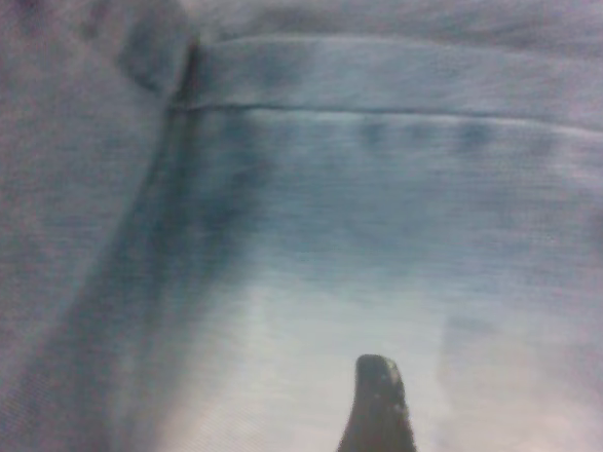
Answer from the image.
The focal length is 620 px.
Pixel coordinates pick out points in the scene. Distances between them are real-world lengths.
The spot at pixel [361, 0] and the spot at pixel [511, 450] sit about 6 inches from each other.
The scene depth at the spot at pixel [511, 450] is 7 inches.
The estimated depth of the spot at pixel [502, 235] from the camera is 7 inches.
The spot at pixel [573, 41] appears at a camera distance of 7 inches.
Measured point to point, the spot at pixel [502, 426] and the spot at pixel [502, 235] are 2 inches apart.
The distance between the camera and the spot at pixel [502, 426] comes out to 7 inches.
